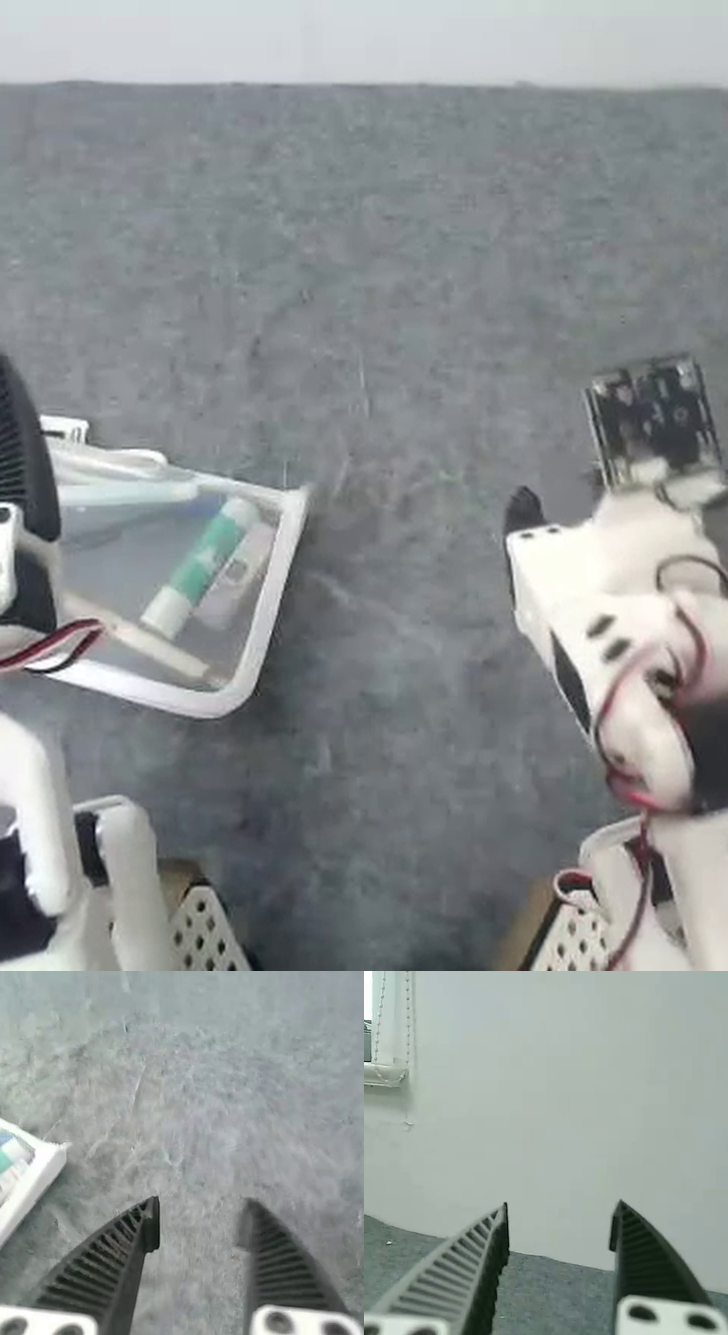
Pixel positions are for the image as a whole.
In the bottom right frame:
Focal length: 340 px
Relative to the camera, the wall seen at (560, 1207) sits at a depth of 54 centimetres.
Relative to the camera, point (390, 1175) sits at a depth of 58 centimetres.
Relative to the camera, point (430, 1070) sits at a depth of 52 centimetres.
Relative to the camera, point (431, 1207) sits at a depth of 58 centimetres.
